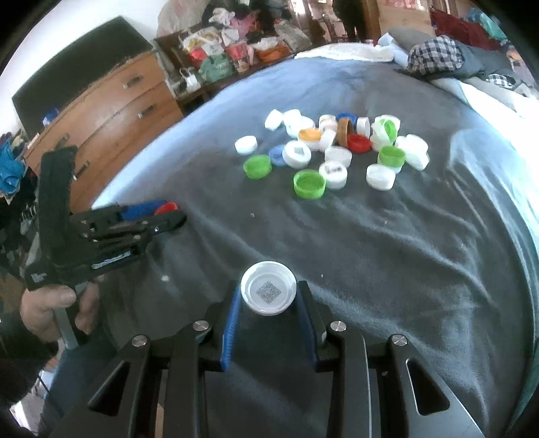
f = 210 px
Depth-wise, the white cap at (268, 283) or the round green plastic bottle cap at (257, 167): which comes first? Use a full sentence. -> Looking at the white cap at (268, 283) and the round green plastic bottle cap at (257, 167), what sits nearer the lens is the white cap.
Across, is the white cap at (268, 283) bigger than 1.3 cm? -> yes
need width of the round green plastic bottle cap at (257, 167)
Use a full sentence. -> To fit around the round green plastic bottle cap at (257, 167), the fingers should spread 3.0 cm.
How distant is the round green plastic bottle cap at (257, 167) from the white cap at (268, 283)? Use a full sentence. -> The direct distance between the white cap at (268, 283) and the round green plastic bottle cap at (257, 167) works out to 13.9 cm.
